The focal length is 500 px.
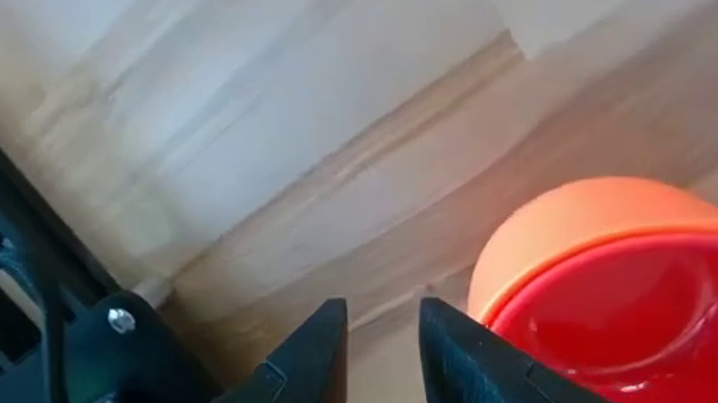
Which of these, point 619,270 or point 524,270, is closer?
point 524,270

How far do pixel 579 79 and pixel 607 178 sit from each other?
0.102ft

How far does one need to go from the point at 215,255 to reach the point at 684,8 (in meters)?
0.166

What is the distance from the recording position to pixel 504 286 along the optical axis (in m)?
0.113

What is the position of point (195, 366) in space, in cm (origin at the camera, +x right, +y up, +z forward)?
(-6.2, -6.2, 18.2)

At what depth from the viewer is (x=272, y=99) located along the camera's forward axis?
6.52 inches

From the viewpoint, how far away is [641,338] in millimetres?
158

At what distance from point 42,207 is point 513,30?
184mm

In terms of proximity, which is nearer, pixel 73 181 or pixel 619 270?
pixel 619 270

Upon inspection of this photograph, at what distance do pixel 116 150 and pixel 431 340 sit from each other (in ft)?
0.476

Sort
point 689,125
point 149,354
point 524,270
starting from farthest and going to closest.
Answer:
point 149,354 > point 689,125 > point 524,270

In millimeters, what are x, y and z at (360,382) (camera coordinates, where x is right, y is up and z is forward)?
(1, -72, 196)

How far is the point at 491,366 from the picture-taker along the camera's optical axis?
0.073 m

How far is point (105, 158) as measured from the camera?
0.607 feet

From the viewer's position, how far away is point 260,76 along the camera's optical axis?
0.538ft

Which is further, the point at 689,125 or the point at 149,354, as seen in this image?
the point at 149,354

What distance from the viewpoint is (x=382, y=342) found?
0.615ft

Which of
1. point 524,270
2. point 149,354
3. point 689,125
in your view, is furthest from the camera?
point 149,354

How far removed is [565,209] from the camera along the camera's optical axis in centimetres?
13.6

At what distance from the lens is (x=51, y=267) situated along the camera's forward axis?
18.5cm

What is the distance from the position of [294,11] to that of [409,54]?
0.124 ft

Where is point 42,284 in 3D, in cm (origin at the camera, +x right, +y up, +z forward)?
(-11.6, -3.0, 17.7)

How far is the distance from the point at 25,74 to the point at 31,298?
93mm
